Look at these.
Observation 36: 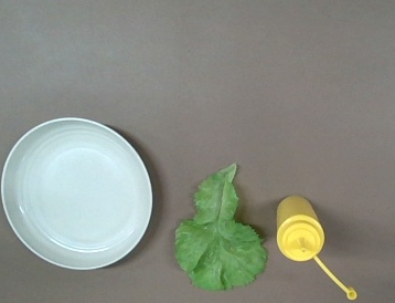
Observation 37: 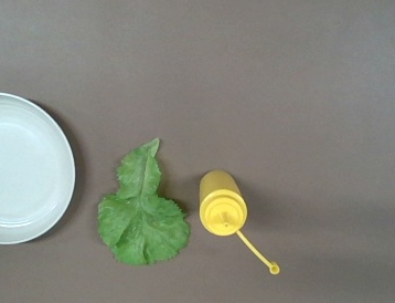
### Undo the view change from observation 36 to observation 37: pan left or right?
left

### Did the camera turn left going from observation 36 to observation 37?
no

